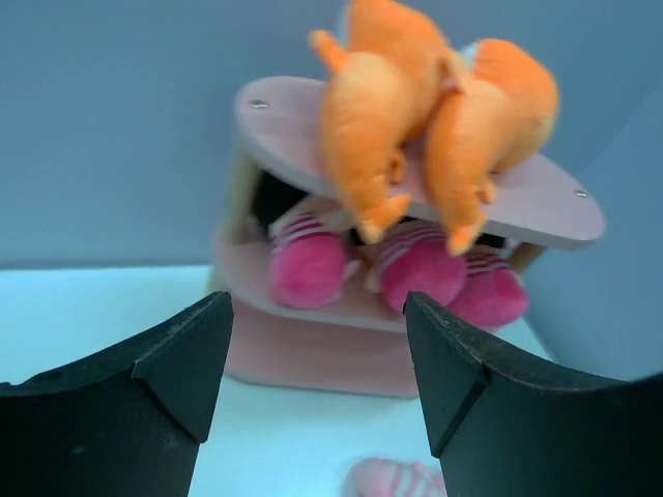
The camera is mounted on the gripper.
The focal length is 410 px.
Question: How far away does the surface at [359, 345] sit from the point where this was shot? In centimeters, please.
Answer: 62.4 centimeters

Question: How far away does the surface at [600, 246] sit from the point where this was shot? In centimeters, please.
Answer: 73.3 centimeters

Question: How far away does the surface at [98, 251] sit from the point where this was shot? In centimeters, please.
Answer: 58.0 centimeters

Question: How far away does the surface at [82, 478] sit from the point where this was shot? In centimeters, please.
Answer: 7.1 centimeters

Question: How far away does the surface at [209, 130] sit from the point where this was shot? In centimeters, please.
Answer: 49.6 centimeters

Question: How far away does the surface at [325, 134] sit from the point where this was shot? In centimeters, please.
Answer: 27.1 centimeters

